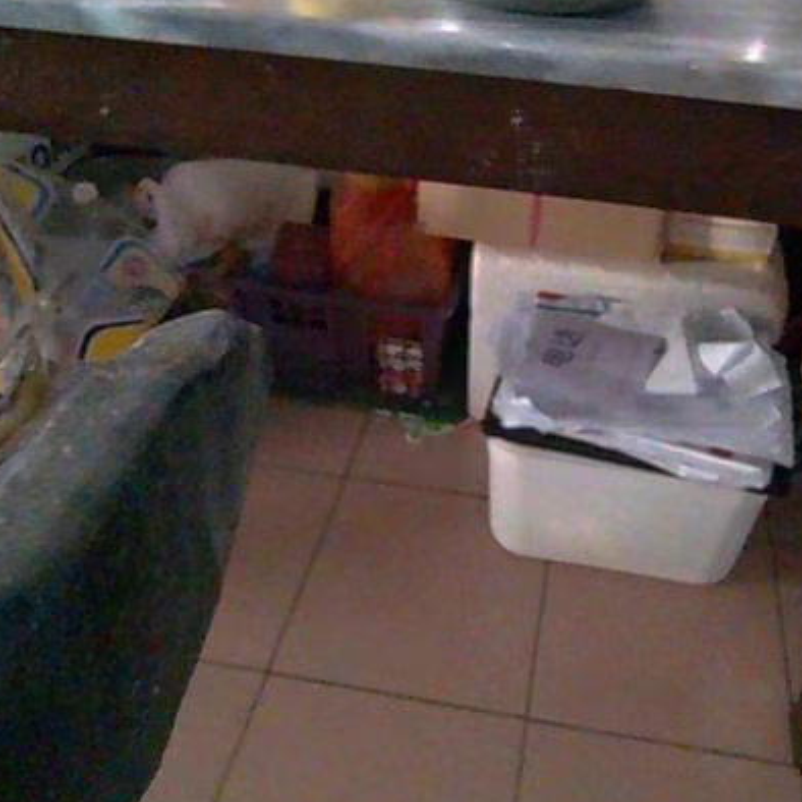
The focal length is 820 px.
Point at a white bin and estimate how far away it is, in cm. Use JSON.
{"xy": [558, 505], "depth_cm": 91.5}
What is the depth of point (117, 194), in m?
1.060
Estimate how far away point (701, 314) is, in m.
0.954
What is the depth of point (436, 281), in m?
1.080
